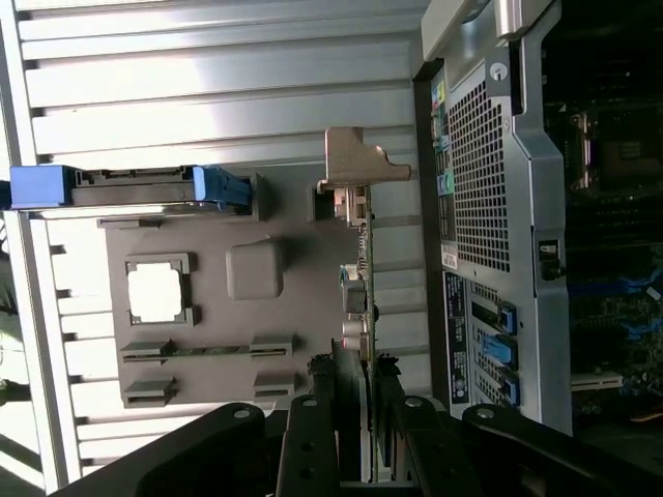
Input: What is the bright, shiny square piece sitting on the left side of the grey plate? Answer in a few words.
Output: A computer processor chip
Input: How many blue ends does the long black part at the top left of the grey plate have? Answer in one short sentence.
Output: It has two blue ends.
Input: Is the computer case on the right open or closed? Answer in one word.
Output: Open
Input: I'd like the distance from the camera to the open grey-and-black computer case seen at (487, 207). Report lengths in centimeters. Format: JSON
Output: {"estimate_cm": 24.6}
